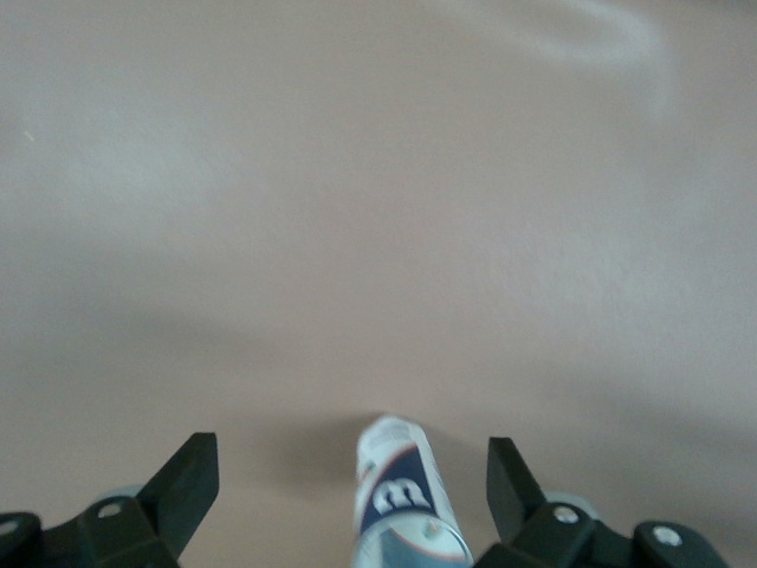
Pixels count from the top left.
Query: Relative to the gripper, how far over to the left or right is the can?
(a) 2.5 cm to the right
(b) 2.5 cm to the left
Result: a
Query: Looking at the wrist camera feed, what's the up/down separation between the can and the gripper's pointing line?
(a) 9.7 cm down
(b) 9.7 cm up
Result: a
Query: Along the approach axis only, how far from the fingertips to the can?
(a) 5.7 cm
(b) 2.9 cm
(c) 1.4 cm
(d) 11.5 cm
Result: d
